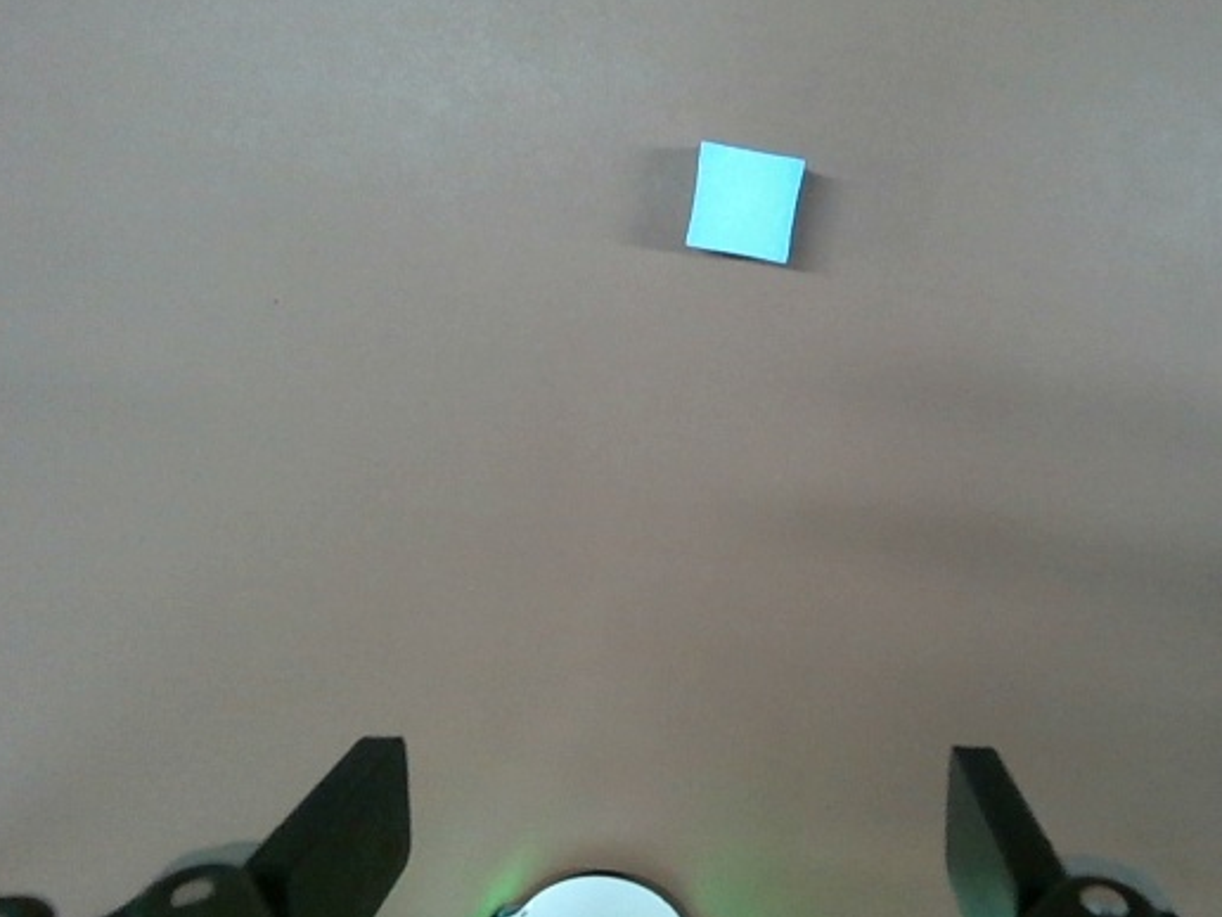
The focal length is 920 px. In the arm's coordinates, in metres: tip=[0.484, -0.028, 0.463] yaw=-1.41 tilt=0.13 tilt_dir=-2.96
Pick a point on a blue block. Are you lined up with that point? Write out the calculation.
Blue block: pixel (744, 204)
Where the gripper would land: (719, 392)
Gap right in the image: about 0.018 m
Gap up in the image: about 0.120 m
Image right, in the arm's axes = (cos(yaw), sin(yaw)) = (cos(-1.41), sin(-1.41)) = (0.160, -0.987)
Image up, in the arm's axes = (-sin(yaw), cos(yaw)) = (0.987, 0.160)
Move = gap right * image right + gap up * image up = 0.018 * (0.160, -0.987) + 0.120 * (0.987, 0.160) = (0.121, 0.001) m
Target = tip + move = (0.484, -0.028) + (0.121, 0.001) = (0.605, -0.027) m
Length of the move = sqrt(0.121^2 + 0.001^2) = 0.121 m
Lined up (within 0.02 m)? 0.121 >= 0.02, so no
